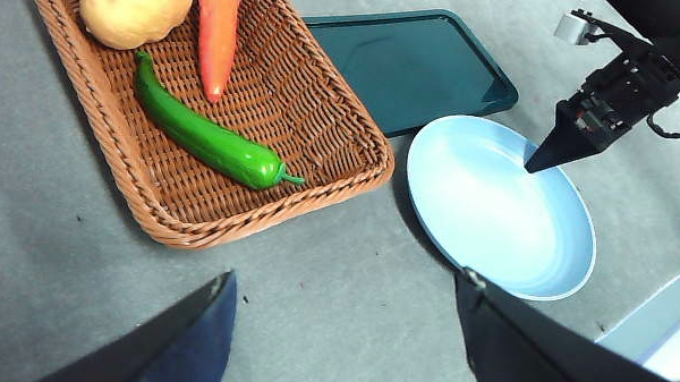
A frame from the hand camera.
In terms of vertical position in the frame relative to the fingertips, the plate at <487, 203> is further up.
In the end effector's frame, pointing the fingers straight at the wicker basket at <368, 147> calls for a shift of 0.016 m right and 0.043 m down.
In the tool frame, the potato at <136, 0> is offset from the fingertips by 0.161 m left, 0.063 m up and 0.301 m forward.
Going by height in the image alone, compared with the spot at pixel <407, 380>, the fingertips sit higher.
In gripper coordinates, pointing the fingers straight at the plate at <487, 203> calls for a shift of 0.134 m right and 0.121 m down.
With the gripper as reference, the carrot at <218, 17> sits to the left.
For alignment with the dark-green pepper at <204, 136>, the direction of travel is left.
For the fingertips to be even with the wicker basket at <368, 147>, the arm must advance 0.268 m.
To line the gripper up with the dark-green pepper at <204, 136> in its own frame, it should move 0.104 m left and 0.028 m down.
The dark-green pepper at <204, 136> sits 0.373 m from the camera.
